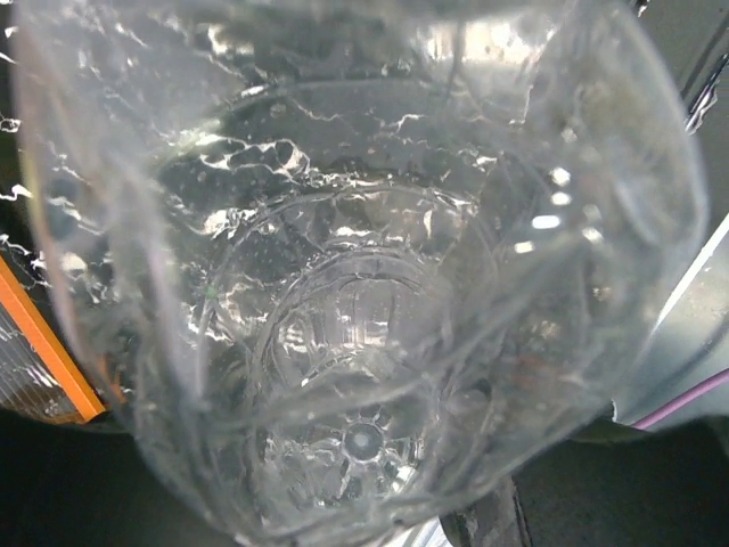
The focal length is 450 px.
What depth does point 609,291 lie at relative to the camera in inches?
12.40

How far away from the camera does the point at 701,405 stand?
0.366 m

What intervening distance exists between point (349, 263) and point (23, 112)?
25.1 cm

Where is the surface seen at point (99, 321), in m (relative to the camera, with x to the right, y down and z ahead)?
(-0.207, 0.034, 0.343)

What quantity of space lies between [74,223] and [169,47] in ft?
0.476

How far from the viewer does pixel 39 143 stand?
310 mm

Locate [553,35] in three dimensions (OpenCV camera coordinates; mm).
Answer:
(109, -141, 257)

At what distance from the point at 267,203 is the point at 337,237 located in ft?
0.176

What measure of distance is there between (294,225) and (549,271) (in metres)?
0.183

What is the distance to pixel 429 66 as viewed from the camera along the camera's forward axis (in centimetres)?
26.8

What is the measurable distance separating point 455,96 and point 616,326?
0.211 metres

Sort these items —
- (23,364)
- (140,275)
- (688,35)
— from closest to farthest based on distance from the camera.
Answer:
(688,35)
(140,275)
(23,364)

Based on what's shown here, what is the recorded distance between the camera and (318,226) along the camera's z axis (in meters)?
0.303

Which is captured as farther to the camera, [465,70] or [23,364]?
[23,364]

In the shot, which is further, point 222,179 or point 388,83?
point 222,179

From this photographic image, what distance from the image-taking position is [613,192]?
11.68 inches

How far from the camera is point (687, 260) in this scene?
0.316 metres

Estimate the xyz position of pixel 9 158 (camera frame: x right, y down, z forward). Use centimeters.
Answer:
(-26.1, -8.7, 32.2)

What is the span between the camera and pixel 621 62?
0.867 feet

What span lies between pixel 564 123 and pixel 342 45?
144 millimetres

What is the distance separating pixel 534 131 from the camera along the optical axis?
0.275 meters

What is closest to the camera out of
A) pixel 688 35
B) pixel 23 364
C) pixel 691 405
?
pixel 688 35

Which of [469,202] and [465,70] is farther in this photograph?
[469,202]
